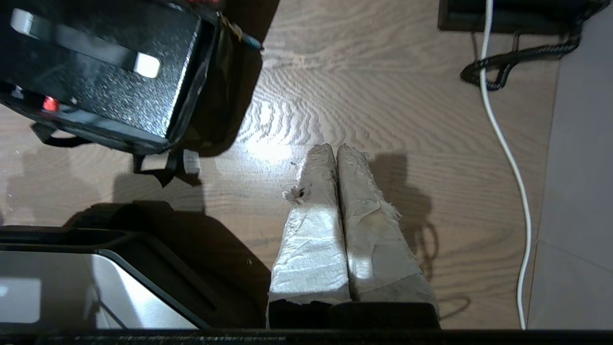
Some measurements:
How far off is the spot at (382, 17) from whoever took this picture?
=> 529 millimeters
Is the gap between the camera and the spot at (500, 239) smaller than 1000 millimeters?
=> yes
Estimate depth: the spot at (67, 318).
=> 330 millimeters
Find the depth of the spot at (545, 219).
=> 551 millimeters
